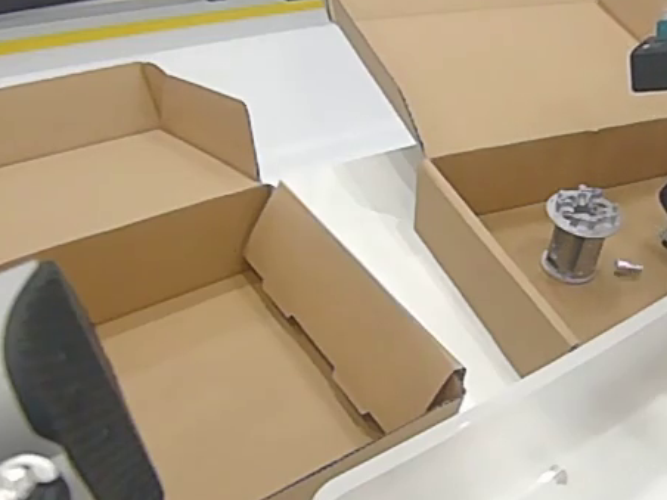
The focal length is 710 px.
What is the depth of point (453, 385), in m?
0.39
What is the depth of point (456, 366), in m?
0.39
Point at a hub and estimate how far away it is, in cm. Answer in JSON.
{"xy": [577, 229], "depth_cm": 50.9}
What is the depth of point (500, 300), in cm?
47.8
